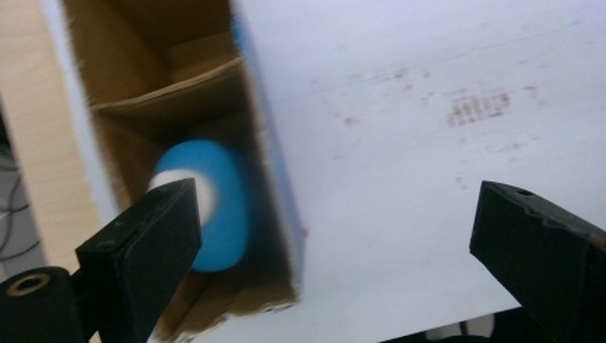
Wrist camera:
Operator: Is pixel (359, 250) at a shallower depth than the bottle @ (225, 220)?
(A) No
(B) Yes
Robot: (A) No
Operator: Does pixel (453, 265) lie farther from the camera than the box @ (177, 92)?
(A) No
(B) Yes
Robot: (B) Yes
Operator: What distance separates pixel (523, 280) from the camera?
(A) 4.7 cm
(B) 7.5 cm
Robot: (B) 7.5 cm
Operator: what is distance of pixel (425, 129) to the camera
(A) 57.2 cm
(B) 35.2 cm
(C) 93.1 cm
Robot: (B) 35.2 cm
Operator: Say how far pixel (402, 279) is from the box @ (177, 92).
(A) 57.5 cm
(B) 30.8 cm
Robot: (B) 30.8 cm
